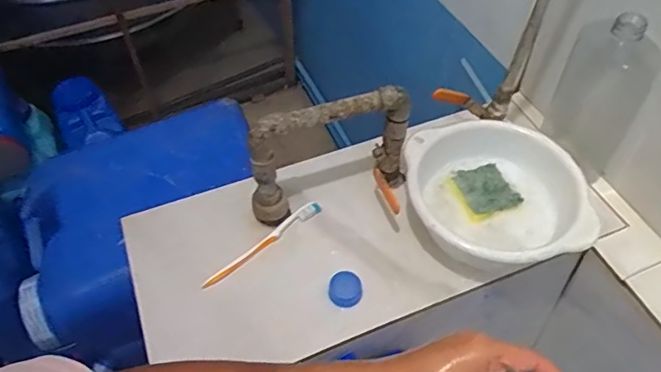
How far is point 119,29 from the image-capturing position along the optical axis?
154.8cm

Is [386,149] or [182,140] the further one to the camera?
[182,140]

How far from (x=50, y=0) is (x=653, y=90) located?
1.443 metres

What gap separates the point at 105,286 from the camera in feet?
2.418

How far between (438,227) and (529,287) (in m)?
0.178

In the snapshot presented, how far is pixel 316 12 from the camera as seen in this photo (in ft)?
5.680

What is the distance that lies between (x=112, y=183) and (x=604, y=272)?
0.723 m

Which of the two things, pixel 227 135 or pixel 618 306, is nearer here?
pixel 618 306

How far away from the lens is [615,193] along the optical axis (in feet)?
2.315

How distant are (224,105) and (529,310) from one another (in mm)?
591

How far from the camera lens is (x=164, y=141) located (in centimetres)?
89.8

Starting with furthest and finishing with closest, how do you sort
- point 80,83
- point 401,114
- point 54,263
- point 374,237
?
point 80,83
point 54,263
point 374,237
point 401,114

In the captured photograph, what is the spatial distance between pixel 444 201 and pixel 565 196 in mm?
141

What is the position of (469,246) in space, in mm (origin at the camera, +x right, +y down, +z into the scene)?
(151, 65, 571)

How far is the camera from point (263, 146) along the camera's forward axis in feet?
1.847

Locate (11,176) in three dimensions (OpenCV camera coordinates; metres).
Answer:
(-0.716, -0.021, 1.179)

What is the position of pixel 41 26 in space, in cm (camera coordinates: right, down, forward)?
(-79.8, -44.2, 145.3)

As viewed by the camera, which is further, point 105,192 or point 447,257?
point 105,192

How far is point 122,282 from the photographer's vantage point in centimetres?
73.7

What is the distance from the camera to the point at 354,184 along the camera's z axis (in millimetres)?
722

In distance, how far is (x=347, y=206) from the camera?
0.712 m

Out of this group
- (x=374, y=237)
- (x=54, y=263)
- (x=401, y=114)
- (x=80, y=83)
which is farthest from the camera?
(x=80, y=83)

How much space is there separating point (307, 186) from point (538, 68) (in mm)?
385
